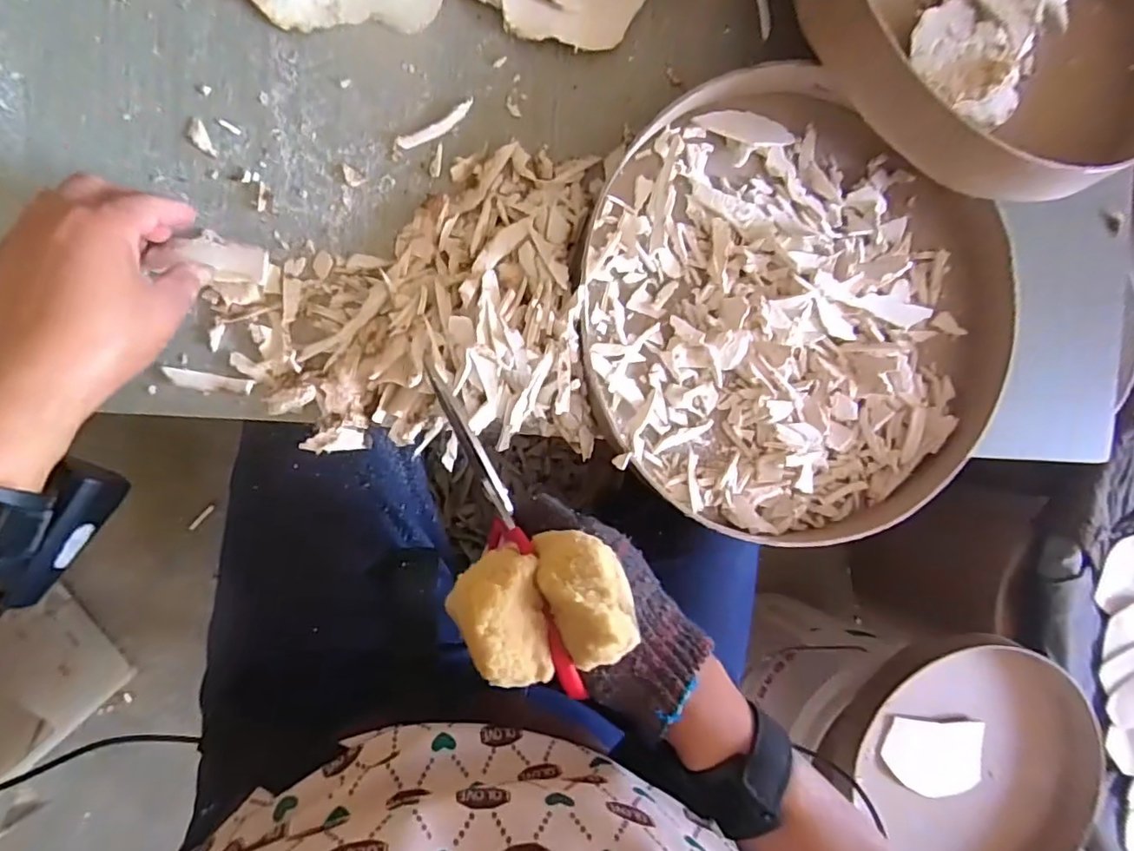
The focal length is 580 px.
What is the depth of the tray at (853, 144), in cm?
39.1
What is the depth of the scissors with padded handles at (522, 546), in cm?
27.7
